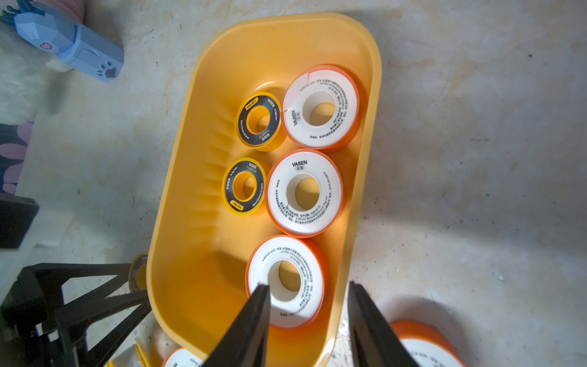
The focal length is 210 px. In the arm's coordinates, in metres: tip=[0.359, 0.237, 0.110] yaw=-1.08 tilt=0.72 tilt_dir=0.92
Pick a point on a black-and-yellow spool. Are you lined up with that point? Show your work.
Black-and-yellow spool: pixel (261, 134)
Going straight down, the gripper lands at: (337, 260)
Gap right in the picture ≈ -0.070 m
Gap up in the picture ≈ 0.111 m
Picture right, in the arm's axes = (cos(yaw), sin(yaw)) = (cos(-1.08), sin(-1.08)) = (0.471, -0.882)
Picture up, in the arm's axes = (-sin(yaw), cos(yaw)) = (0.882, 0.471)
Move = gap right × picture right + gap up × picture up = -0.070 × (0.471, -0.882) + 0.111 × (0.882, 0.471) = (0.065, 0.114) m
Goal = tip + move = (0.359, 0.237) + (0.065, 0.114) = (0.424, 0.351) m
Distance to move = √(0.065² + 0.114²) = 0.131 m
Lined up (within 0.02 m)? 0.131 ≥ 0.02, so no
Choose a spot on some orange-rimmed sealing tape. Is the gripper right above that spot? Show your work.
Orange-rimmed sealing tape: pixel (302, 222)
Going straight down, the gripper lands at: (337, 260)
Gap right in the picture ≈ -0.025 m
Gap up in the picture ≈ 0.030 m
Picture right, in the arm's axes = (cos(yaw), sin(yaw)) = (cos(-1.08), sin(-1.08)) = (0.471, -0.882)
Picture up, in the arm's axes = (-sin(yaw), cos(yaw)) = (0.882, 0.471)
Move = gap right × picture right + gap up × picture up = -0.025 × (0.471, -0.882) + 0.030 × (0.882, 0.471) = (0.015, 0.036) m
Goal = tip + move = (0.359, 0.237) + (0.015, 0.036) = (0.374, 0.273) m
Distance to move = √(0.015² + 0.036²) = 0.039 m
Lined up (within 0.02 m)? 0.039 ≥ 0.02, so no
